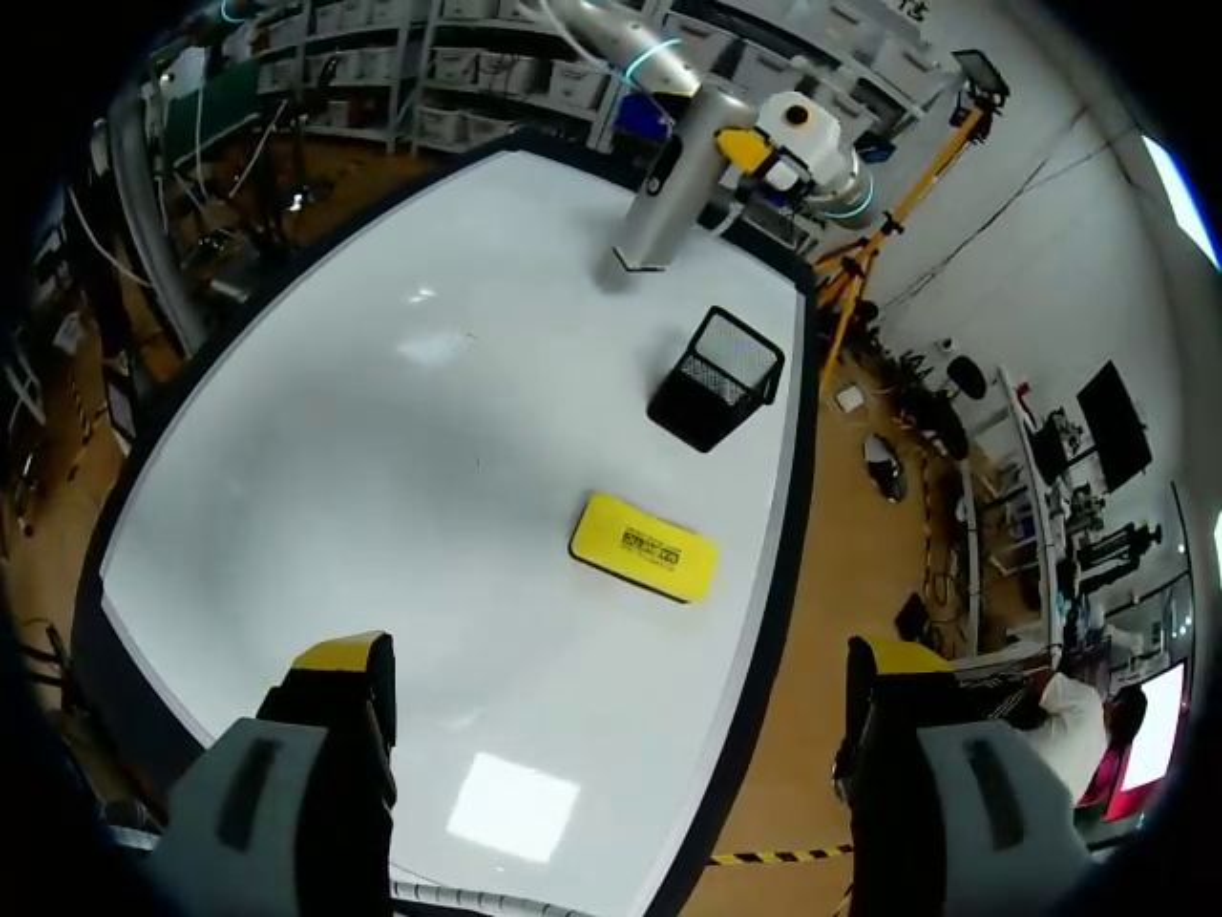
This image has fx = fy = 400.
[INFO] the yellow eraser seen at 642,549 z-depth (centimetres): 29
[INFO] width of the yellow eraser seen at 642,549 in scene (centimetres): 5
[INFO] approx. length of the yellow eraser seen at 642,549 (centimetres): 11
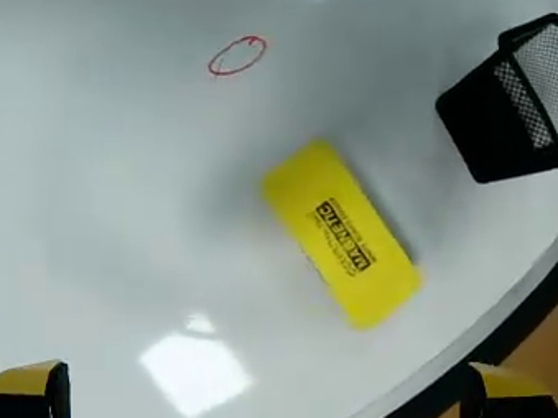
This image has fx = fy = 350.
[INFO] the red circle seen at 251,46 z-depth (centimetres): 23
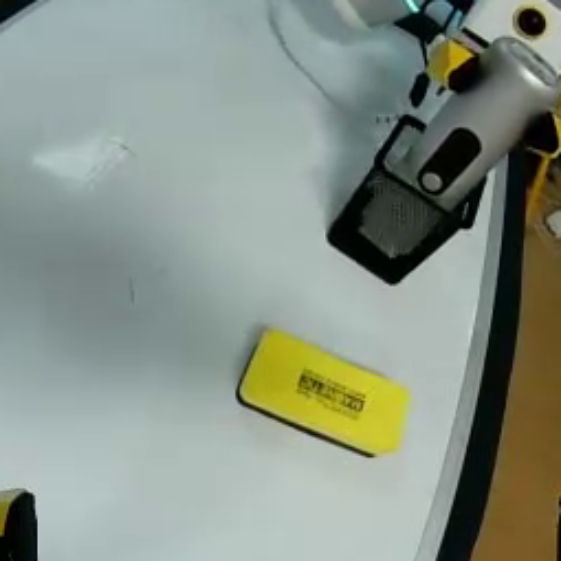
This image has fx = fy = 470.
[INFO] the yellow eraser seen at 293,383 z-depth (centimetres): 29
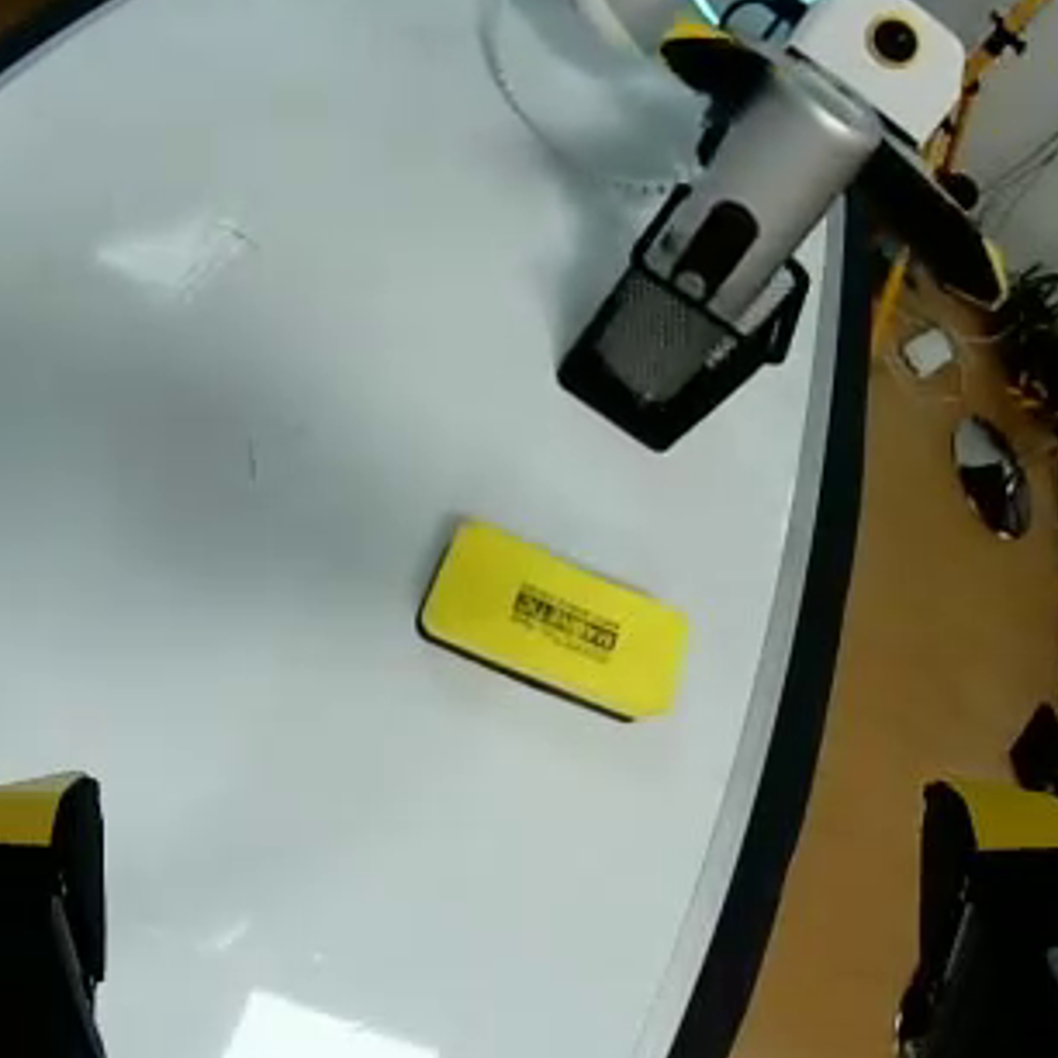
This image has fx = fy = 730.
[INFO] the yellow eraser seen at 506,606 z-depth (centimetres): 29
